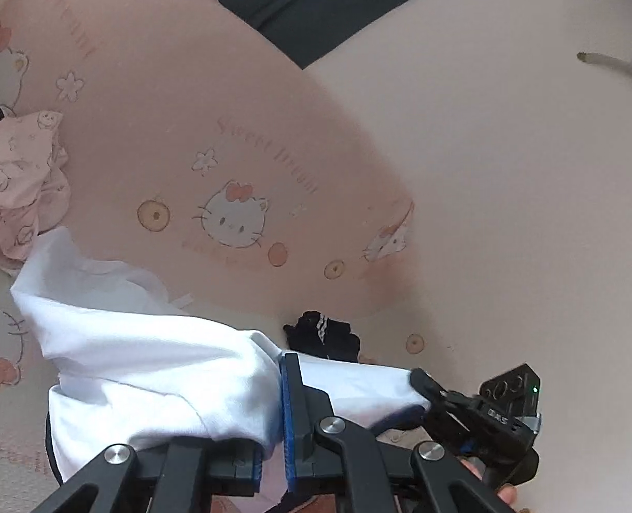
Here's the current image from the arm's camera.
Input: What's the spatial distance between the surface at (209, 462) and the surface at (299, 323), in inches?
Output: Roughly 25 inches.
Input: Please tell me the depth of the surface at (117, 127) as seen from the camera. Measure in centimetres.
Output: Roughly 43 centimetres.
